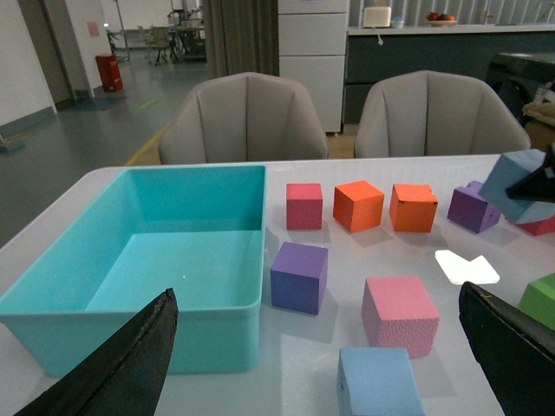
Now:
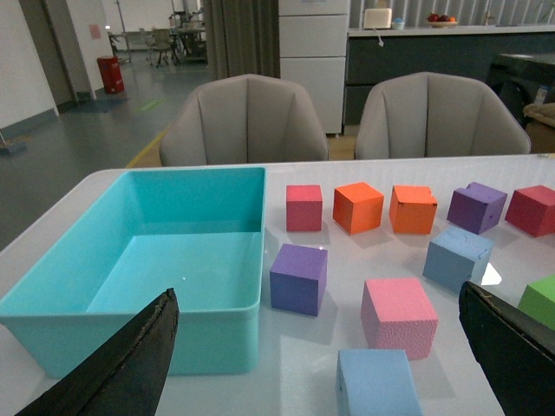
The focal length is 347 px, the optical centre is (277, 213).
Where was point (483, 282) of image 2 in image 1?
[483, 281]
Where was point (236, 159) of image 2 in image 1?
[235, 157]
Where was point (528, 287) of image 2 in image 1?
[529, 285]
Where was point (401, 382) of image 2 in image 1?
[403, 381]
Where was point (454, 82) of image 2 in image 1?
[454, 81]
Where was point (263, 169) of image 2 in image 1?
[263, 167]
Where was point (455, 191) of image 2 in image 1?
[456, 190]
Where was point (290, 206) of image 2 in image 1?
[290, 204]
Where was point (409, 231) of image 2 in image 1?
[410, 230]
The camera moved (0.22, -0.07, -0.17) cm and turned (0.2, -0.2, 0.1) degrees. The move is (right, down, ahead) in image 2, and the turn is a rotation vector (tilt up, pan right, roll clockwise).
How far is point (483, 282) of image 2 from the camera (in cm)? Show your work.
Match in image 1: (483, 281)
Lens distortion: small
With the camera's turn undone = (483, 281) rotated by (-0.2, 0.2, -0.1) degrees = (485, 282)
Parallax in x = 485 - 483 = 2 px, too small to triangulate
Depth by eye: about 46.7 cm
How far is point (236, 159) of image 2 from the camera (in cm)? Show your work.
Match in image 1: (235, 157)
Lens distortion: small
With the camera's turn undone = (235, 157) rotated by (-0.2, 0.2, -0.1) degrees = (236, 158)
Parallax in y = 158 - 159 = -1 px, too small to triangulate
Depth by eye: about 106.1 cm
